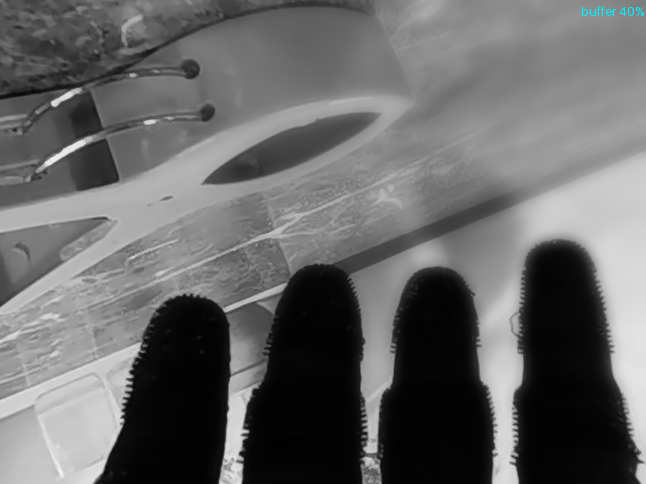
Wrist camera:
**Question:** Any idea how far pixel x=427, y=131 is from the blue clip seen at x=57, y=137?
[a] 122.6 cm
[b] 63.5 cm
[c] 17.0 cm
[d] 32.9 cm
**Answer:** c

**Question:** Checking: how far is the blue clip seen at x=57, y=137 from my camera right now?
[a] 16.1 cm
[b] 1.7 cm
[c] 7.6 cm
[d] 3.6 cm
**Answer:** a

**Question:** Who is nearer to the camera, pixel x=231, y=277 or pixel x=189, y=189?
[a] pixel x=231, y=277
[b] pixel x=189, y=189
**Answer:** b

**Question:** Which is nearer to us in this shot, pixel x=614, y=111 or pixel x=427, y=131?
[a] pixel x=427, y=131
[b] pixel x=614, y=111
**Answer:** a

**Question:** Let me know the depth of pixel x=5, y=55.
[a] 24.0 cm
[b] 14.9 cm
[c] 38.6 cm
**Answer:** b

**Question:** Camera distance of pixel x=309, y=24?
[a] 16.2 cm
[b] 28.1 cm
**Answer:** a

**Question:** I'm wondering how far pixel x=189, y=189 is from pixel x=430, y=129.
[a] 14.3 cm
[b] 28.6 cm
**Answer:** a

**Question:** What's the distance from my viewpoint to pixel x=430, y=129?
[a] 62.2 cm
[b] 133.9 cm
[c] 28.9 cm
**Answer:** c

